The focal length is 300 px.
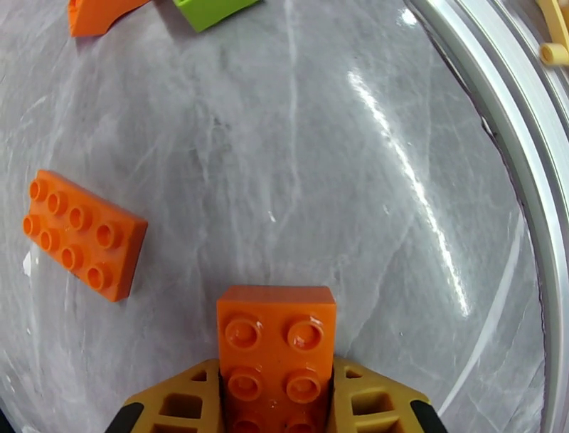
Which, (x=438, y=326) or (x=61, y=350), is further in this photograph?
(x=61, y=350)

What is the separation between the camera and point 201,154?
0.094 m

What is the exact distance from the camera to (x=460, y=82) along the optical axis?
0.272ft

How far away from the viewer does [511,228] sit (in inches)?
3.25

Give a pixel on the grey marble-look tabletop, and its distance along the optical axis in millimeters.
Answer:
[319, 177], 90 millimeters

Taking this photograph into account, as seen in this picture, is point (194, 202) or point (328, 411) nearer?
point (328, 411)

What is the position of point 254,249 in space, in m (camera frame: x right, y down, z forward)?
(-0.007, 0.007, 0.094)

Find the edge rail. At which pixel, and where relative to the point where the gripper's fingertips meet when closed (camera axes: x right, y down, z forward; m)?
(483, 71), offset (0.079, -0.109, -0.009)

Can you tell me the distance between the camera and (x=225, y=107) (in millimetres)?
93

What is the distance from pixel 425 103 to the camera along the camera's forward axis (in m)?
0.085

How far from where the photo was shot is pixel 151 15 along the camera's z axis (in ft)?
0.311

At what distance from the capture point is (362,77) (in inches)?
3.43

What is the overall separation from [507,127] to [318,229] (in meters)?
0.086

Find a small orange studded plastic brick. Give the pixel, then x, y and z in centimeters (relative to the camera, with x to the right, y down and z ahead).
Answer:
(276,320), at (0.0, 2.3, 7.2)

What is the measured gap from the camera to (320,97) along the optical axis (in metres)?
0.089

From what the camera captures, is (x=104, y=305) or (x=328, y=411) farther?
(x=104, y=305)

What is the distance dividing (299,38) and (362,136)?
0.042 metres

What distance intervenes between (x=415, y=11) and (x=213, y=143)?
9.6 centimetres

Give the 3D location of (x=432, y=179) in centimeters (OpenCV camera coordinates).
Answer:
(5.1, -1.5, 8.6)

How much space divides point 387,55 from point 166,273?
0.109m
